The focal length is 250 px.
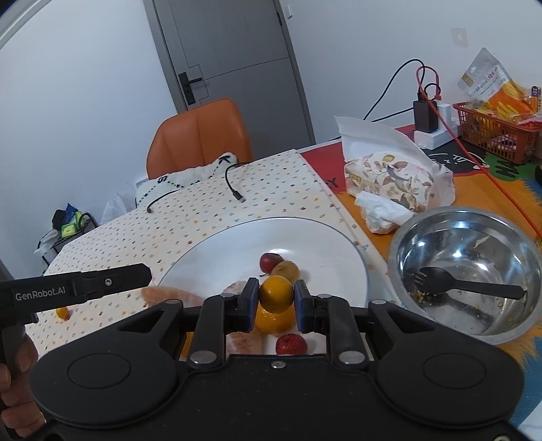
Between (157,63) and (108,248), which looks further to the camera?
(157,63)

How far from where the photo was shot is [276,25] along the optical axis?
1.355 m

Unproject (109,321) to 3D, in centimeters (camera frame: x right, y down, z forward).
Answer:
(-22.5, 13.0, 26.3)

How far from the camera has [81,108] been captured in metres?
1.261

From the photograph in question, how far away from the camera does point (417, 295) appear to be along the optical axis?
0.636 ft

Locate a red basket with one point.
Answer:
(495, 135)

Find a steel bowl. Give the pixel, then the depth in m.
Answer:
[440, 237], 0.202 m

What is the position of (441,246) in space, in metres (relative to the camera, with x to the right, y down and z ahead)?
(0.152, 0.021, 0.201)

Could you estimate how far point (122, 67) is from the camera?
123.3 cm

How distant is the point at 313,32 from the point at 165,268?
1414 mm

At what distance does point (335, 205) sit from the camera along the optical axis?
34.5cm

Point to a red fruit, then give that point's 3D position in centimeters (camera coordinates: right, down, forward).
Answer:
[269, 262], at (-0.9, 3.8, 25.2)

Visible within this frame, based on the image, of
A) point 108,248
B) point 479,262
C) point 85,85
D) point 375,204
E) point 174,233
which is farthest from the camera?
point 85,85

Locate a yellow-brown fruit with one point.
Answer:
(285,271)

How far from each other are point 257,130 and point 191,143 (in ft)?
2.850

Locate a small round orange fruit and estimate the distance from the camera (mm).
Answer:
[276, 288], 129 mm

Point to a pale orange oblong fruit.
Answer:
(169, 294)

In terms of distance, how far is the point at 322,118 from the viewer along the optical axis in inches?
60.58

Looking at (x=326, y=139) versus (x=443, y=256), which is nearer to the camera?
(x=443, y=256)

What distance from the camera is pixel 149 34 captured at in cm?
117.0

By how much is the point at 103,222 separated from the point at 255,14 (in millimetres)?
1776

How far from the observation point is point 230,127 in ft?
2.767

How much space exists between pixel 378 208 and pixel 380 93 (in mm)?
828
